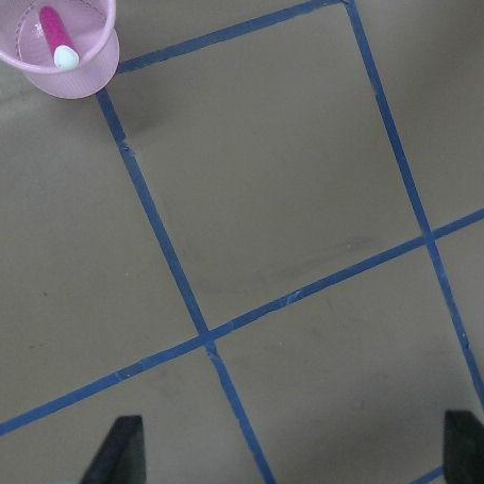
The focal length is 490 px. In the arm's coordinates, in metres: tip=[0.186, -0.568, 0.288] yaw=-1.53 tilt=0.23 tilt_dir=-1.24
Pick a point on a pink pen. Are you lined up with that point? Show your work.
Pink pen: at (66, 60)
Spot straight below the gripper: (196, 298)
Gap right in the image ≈ -0.088 m
Gap up in the image ≈ 0.169 m
Image right, in the arm's axes = (cos(yaw), sin(yaw)) = (cos(-1.53), sin(-1.53)) = (0.041, -0.999)
Image up, in the arm's axes = (-sin(yaw), cos(yaw)) = (0.999, 0.041)
Move = gap right × image right + gap up × image up = -0.088 × (0.041, -0.999) + 0.169 × (0.999, 0.041) = (0.165, 0.095) m
Goal = tip + move = (0.186, -0.568) + (0.165, 0.095) = (0.351, -0.473) m
Length of the move = √(0.165² + 0.095²) = 0.190 m
Lined up (within 0.02 m)? 0.190 ≥ 0.02, so no
